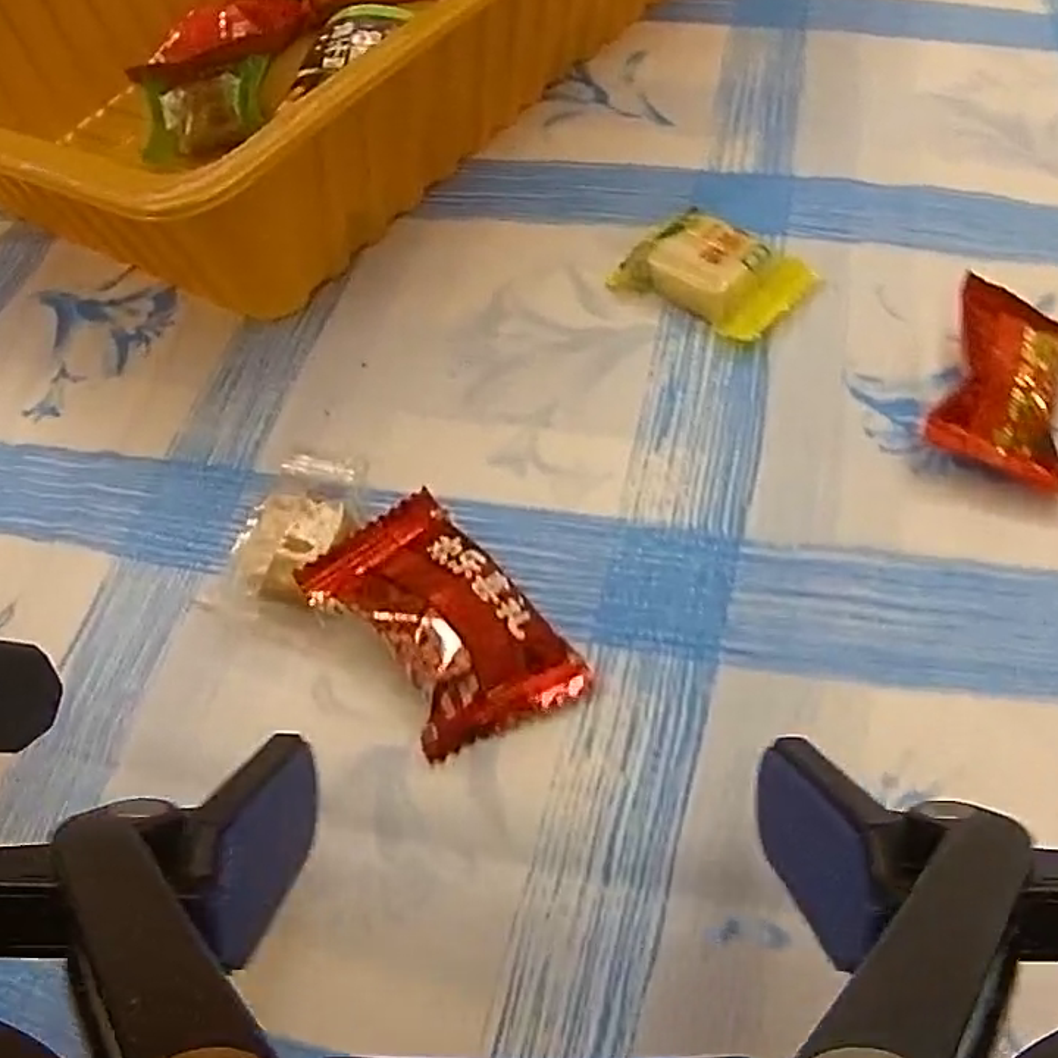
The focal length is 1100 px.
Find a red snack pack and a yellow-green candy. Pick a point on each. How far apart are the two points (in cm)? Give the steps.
Red snack pack: pixel (448, 616), depth ≈ 20.1 cm
Yellow-green candy: pixel (714, 259), depth ≈ 25.4 cm
Difference in the image plane ≈ 9.7 cm
Depth difference = 25.4 - 20.1 = 5.3 cm
Straight-line distance = sqrt(difference in the image plane^2 + depth difference^2) = sqrt(9.7^2 + 5.3^2) = 11.1 cm
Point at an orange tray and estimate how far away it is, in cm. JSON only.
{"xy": [301, 212], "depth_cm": 24.5}
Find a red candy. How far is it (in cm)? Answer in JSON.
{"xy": [1008, 381], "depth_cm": 21.3}
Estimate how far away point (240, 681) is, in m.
0.214
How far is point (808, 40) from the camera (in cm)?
33.4
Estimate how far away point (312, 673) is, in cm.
21.3
